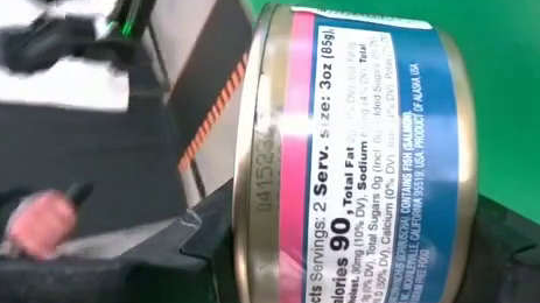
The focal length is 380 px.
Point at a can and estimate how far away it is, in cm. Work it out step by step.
Position in the image: (356, 180)
Edges: (236, 165), (476, 165)
Size in the image = 476 − 236 = 240 px
Actual size ≈ 4.7 cm
Depth = focal length × actual size ÷ size in the image = 380 × 4.7 ÷ 240 = 7.4 cm
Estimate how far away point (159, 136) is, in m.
2.292
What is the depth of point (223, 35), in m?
1.968
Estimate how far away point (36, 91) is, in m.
2.001
